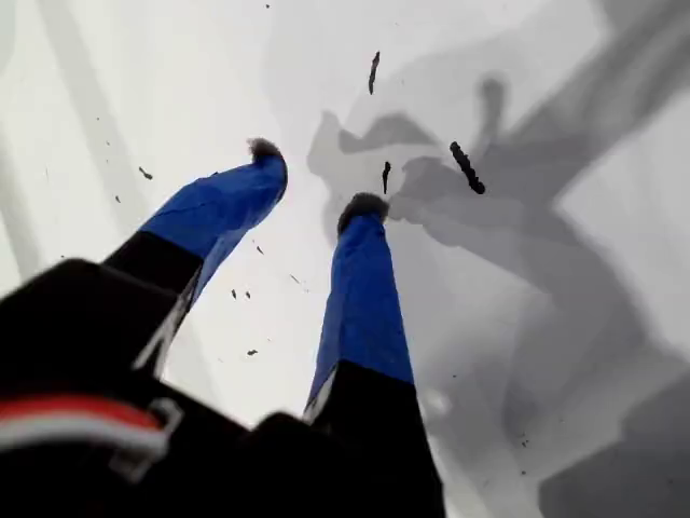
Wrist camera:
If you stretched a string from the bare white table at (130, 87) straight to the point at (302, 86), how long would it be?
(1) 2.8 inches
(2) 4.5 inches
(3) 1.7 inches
(2) 4.5 inches

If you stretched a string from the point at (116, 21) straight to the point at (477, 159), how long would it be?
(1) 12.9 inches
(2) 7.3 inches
(2) 7.3 inches

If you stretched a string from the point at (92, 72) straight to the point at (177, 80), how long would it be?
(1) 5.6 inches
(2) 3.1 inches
(2) 3.1 inches

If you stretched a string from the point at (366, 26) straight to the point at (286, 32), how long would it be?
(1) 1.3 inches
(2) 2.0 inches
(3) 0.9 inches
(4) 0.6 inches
(1) 1.3 inches

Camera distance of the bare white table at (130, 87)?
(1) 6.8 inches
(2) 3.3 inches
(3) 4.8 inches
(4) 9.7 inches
(4) 9.7 inches

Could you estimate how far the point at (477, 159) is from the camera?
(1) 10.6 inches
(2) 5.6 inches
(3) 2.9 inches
(2) 5.6 inches

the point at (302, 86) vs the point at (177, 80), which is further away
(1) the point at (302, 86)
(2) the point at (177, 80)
(2) the point at (177, 80)

